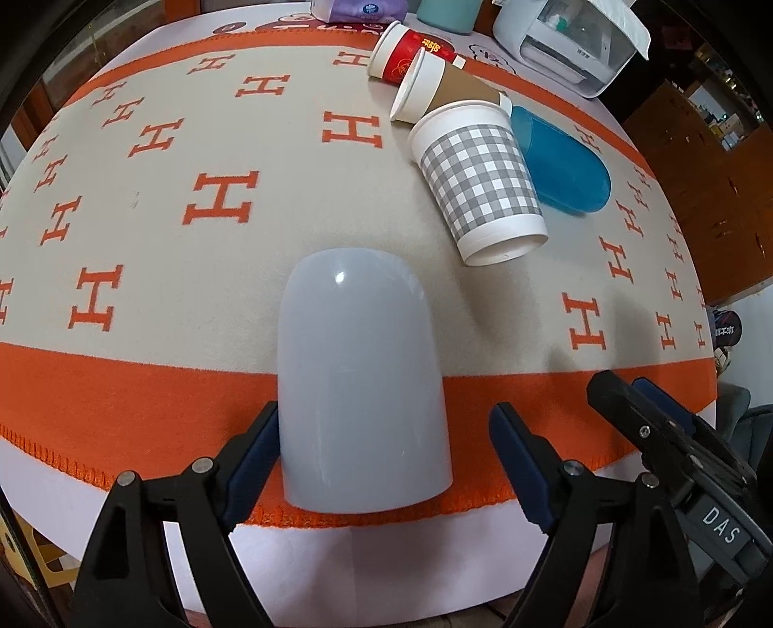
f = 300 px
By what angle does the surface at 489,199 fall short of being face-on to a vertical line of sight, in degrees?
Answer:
approx. 43°
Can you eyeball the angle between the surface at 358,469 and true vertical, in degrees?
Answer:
approx. 78°
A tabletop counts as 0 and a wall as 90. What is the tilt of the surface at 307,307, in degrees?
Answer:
approx. 32°
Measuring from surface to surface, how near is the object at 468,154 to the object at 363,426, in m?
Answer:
approx. 0.04 m
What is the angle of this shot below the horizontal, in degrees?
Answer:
approx. 68°
